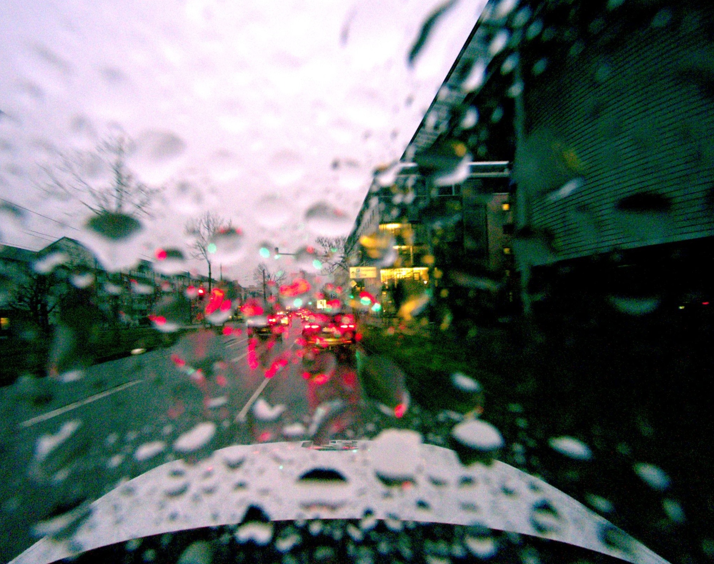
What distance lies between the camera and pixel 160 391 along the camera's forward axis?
20.4ft

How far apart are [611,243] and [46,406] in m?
21.8

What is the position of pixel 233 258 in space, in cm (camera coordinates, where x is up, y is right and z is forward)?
(185, -1013, 2733)

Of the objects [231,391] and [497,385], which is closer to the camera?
[497,385]

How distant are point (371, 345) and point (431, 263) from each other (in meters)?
25.0

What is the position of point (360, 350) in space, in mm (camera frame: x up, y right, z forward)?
(-2154, 57, 10706)

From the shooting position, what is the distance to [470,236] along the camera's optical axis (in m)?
49.2

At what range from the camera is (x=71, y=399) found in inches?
210

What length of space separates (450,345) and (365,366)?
2.89 meters

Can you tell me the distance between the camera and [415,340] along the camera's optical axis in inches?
525

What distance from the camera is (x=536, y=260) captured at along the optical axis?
76.0ft

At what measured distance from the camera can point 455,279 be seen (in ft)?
181

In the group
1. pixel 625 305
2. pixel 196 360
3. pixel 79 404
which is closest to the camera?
pixel 79 404

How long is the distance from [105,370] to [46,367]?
1548 mm

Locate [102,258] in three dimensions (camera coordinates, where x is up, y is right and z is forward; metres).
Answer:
(4.73, -52.13, 66.00)

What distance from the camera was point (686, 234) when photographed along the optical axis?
15.4 metres

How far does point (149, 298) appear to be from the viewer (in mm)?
61317

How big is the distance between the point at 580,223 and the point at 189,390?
2045 cm

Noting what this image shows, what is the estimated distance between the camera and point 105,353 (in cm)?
1104

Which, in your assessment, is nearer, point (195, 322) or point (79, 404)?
point (79, 404)

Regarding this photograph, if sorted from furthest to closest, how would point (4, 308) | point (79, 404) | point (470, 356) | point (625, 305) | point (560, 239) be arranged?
point (4, 308), point (560, 239), point (625, 305), point (470, 356), point (79, 404)

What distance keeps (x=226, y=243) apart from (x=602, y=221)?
80.9 feet

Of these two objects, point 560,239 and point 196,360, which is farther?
point 560,239
